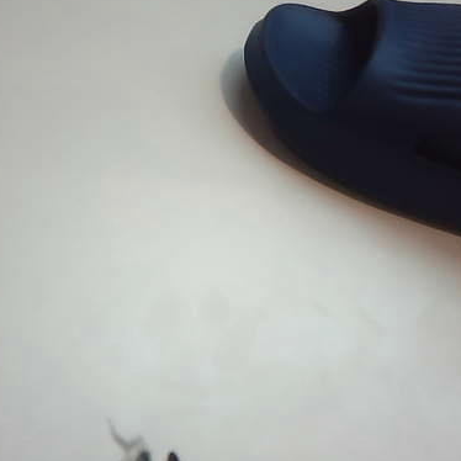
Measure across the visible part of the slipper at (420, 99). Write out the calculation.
True size ≈ 10.4 cm
Endpoints: (415, 220), (425, 3)
Apparent size = √((425 - 415)² + (220 - 3)²) = 217 px
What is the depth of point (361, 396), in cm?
19.3
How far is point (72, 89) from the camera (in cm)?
27.2
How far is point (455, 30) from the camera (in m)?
0.248
